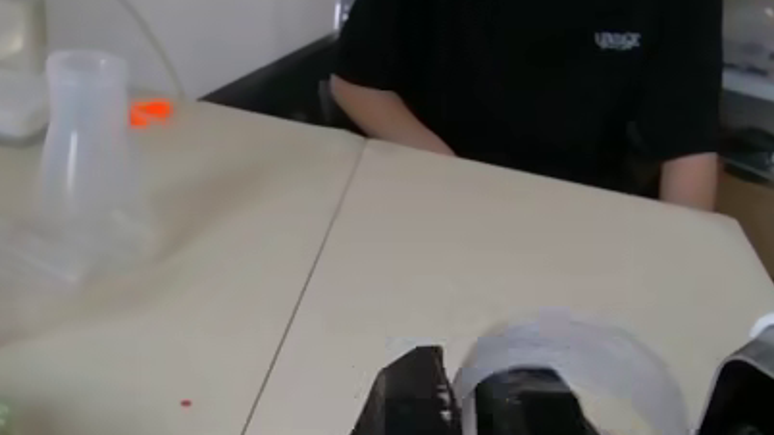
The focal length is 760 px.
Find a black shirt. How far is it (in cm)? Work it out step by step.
Position in the image: (549, 70)
Endpoints: (355, 6), (721, 39)
Size in the image = √((721 − 355)² + (39 − 6)²) = 367 px
Physical size ≈ 47.3 cm
Distance = focal length × physical size / size in the image = 760 × 47.3 / 367 = 98.0 cm
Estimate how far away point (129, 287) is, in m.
0.497
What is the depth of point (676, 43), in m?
0.957
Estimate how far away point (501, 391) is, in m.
0.083
